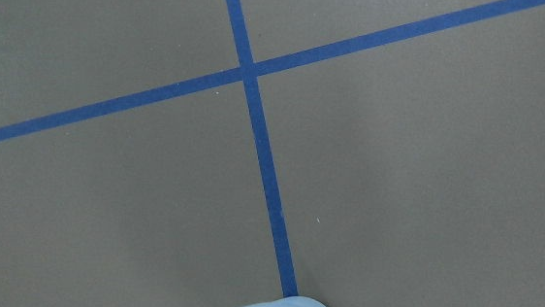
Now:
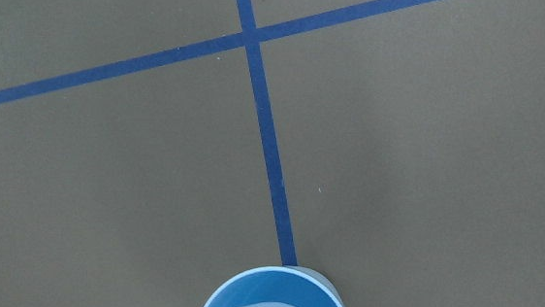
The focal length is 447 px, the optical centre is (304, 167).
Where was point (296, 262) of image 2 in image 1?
[296, 292]
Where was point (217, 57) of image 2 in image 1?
[216, 92]
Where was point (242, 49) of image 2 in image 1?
[240, 83]
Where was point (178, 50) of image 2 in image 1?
[178, 85]
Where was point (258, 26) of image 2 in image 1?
[255, 61]
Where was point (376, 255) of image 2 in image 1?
[375, 284]
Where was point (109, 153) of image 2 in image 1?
[111, 186]
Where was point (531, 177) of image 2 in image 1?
[525, 205]
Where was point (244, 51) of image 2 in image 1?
[242, 86]
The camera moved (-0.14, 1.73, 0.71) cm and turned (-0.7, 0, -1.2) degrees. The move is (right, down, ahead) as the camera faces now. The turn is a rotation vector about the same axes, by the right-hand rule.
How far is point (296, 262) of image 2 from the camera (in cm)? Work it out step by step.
In image 1: (296, 292)
Lens distortion: small
Without the rotation = (296, 292) rotated by (0.7, 0, 1.2) degrees = (293, 286)
Shift in y = 286 - 262 = 24 px
Pixels from centre = 286 - 167 = 119 px
Depth = (focal length * move down - pixels from centre * move ahead) / shift = (447 * 1.73 - 119 * 0.71) / 24 = (773.31 - 84.49) / 24 = 688.82 / 24 = 28.7 cm
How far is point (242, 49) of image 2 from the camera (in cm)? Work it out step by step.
In image 1: (240, 83)
Lens distortion: small
Without the rotation = (240, 83) rotated by (0.7, 0, 1.2) degrees = (242, 76)
Shift in y = 76 - 49 = 27 px
Pixels from centre = 76 - 167 = -91 px
Depth = (focal length * move down - pixels from centre * move ahead) / shift = (447 * 1.73 - (-91) * 0.71) / 27 = (773.31 - (-64.61)) / 27 = 837.92 / 27 = 31.0 cm
